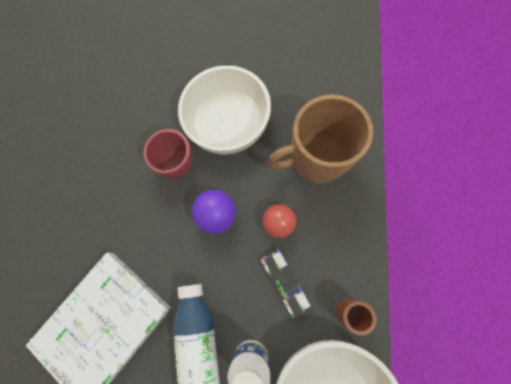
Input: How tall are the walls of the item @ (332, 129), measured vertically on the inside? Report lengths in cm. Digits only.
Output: 9.2
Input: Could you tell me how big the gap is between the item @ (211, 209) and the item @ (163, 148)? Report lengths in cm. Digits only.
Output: 4.1
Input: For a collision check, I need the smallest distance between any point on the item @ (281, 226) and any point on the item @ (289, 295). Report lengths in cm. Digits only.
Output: 1.5
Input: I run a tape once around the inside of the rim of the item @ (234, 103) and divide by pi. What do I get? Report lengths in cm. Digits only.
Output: 11.9
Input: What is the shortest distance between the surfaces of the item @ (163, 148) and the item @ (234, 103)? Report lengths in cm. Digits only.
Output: 0.6
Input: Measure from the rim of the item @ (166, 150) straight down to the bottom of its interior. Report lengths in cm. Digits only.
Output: 5.1
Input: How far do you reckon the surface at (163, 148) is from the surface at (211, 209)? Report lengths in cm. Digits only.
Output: 13.2
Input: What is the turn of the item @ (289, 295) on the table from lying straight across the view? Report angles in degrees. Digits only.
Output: 61
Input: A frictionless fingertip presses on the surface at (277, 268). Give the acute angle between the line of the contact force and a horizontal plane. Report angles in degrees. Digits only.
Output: 90
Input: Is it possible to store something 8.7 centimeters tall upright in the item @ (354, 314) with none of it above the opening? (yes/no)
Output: No
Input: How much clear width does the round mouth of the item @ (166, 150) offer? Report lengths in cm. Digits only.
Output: 5.5
